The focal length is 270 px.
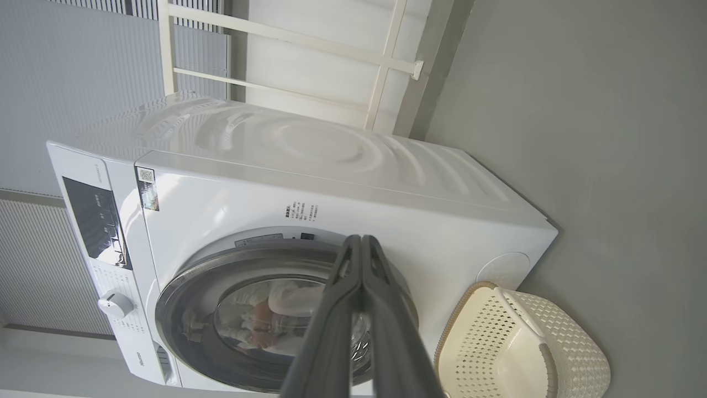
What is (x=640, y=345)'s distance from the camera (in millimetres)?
324

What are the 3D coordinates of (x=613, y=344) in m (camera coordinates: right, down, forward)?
(0.365, 0.207, 0.357)

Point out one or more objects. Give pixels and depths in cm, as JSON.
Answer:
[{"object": "knob", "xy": [115, 304], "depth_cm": 42.4}, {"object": "basket", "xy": [518, 342], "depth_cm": 51.4}, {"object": "washing machine", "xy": [342, 183], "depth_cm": 41.4}, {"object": "control panel", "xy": [93, 220], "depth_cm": 37.0}]

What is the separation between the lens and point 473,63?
82.8 centimetres

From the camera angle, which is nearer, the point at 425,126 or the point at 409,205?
the point at 409,205

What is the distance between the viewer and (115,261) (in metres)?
0.41

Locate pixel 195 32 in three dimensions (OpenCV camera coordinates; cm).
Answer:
(-56.6, -58.7, 93.2)

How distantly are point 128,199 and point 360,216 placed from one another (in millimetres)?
319

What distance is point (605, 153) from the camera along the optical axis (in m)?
0.41

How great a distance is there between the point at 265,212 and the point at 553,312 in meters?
0.45

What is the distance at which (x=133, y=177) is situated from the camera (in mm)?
340

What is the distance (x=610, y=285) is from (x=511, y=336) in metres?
0.21

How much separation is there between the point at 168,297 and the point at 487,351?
58.9cm

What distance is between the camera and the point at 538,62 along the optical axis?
57.0cm

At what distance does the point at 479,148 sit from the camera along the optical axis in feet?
2.40

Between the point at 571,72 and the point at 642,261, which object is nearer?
the point at 642,261

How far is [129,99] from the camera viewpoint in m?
1.02

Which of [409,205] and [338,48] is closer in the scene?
[409,205]
